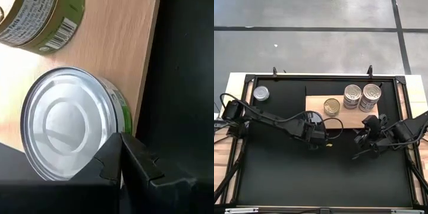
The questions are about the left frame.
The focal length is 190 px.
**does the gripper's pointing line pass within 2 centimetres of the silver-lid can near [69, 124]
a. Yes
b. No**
b

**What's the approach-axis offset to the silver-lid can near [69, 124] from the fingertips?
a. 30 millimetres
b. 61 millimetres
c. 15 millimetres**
a

